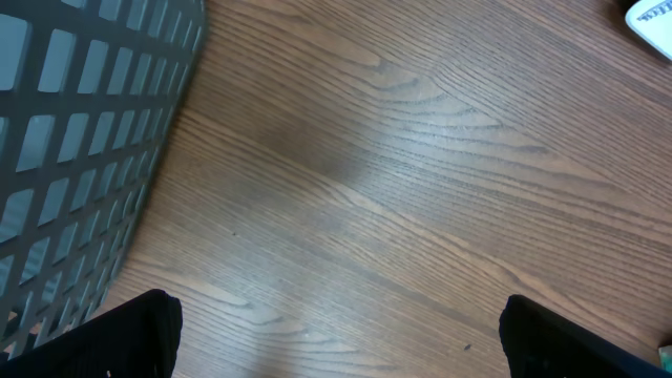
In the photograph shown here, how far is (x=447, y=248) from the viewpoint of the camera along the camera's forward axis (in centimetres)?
35.4

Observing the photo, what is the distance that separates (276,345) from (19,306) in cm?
24.8

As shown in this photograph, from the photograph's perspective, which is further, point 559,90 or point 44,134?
point 559,90

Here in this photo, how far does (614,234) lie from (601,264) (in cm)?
3.4

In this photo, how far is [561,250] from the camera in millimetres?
354

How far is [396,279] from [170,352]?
29.2 cm

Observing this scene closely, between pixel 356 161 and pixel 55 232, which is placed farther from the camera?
pixel 356 161

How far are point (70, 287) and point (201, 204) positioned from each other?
5.10 inches

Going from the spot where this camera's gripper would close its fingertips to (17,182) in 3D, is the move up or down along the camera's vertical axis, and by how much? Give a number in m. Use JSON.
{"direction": "up", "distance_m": 0.037}

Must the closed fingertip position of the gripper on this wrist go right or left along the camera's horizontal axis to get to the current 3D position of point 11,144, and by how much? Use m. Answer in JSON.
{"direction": "left", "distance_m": 0.128}

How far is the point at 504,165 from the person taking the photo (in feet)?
1.10

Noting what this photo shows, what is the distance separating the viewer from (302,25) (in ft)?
1.01

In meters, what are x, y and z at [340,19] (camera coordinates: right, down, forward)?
(0.002, -0.154, 0.306)

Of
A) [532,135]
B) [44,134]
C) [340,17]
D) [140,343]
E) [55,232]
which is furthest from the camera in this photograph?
[532,135]

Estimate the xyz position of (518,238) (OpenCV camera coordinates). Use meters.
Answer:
(0.186, 0.051, 0.352)

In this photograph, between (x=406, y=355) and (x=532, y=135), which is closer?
(x=532, y=135)

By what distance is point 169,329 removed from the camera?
0.10 m

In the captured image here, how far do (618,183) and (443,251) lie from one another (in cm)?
18.7

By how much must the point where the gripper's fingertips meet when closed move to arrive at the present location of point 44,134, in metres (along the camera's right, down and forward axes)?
(-0.127, -0.058, 0.052)

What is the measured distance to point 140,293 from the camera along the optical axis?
36.7 cm

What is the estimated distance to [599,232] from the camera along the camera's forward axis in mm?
350

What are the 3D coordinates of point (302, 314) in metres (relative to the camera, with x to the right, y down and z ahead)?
(-0.039, 0.136, 0.372)

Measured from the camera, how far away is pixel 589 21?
0.31 meters

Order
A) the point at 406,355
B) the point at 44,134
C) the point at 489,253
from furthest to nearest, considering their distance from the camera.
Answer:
1. the point at 406,355
2. the point at 489,253
3. the point at 44,134

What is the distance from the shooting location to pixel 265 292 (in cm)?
36.6

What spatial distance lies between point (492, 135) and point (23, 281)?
364 mm

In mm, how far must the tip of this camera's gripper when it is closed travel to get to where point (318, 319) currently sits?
299
